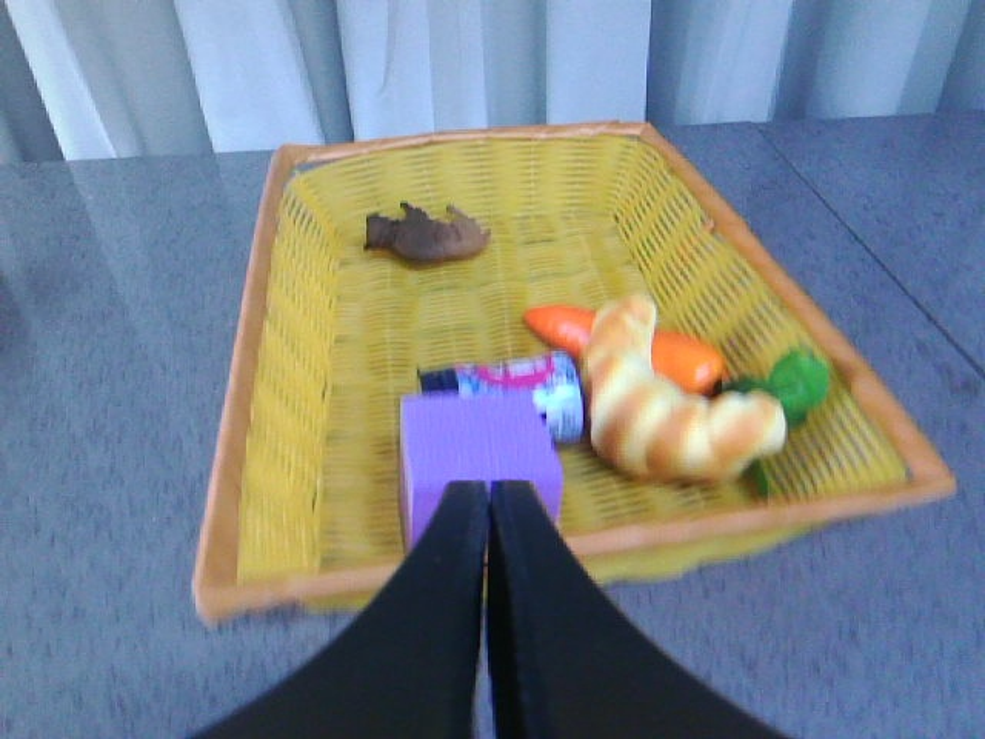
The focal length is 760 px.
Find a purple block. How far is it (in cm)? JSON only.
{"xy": [480, 438], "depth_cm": 31.8}
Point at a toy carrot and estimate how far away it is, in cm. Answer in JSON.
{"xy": [682, 357], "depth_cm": 38.8}
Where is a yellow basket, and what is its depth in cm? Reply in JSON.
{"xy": [596, 211], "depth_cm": 58.6}
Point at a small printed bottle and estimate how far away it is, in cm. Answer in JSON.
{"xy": [548, 376], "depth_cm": 37.3}
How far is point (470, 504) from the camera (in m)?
0.10
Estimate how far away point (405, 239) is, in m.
0.52
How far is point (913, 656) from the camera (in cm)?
31.9
